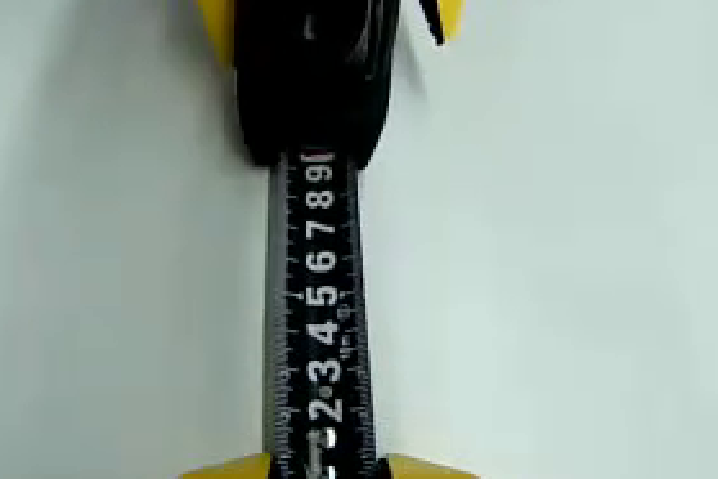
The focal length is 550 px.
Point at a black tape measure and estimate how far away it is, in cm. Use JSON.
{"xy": [322, 444], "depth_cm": 11.5}
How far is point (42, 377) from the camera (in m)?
0.134
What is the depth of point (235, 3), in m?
0.145
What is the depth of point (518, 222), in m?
0.171
